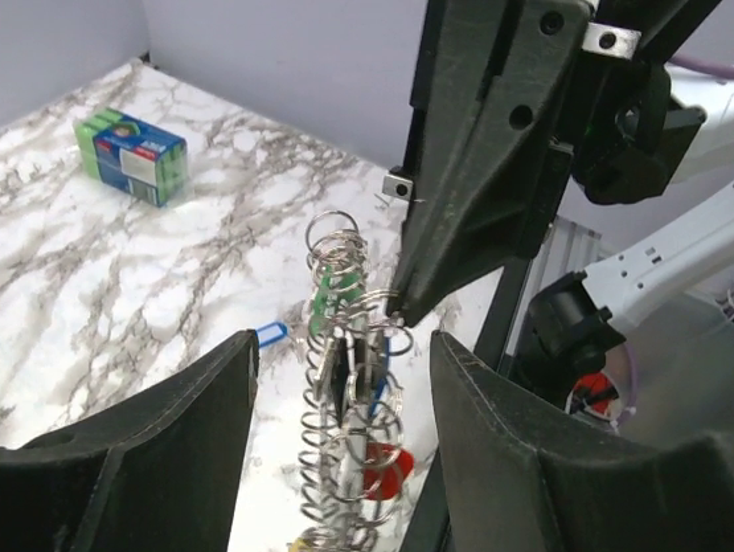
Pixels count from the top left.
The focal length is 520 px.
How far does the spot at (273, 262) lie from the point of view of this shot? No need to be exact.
0.65 meters from the camera.
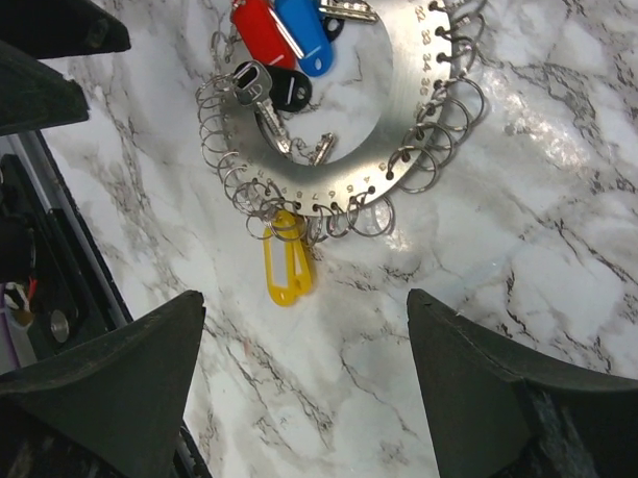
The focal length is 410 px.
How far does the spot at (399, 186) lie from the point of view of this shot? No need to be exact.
0.20 meters from the camera.
